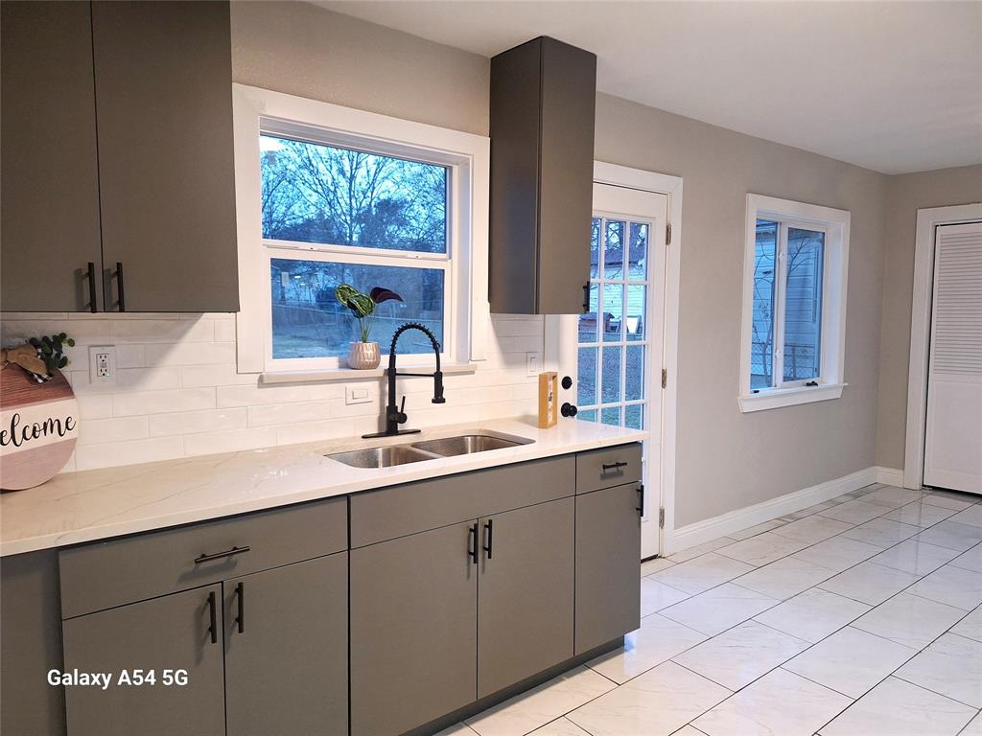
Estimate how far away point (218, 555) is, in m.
1.635
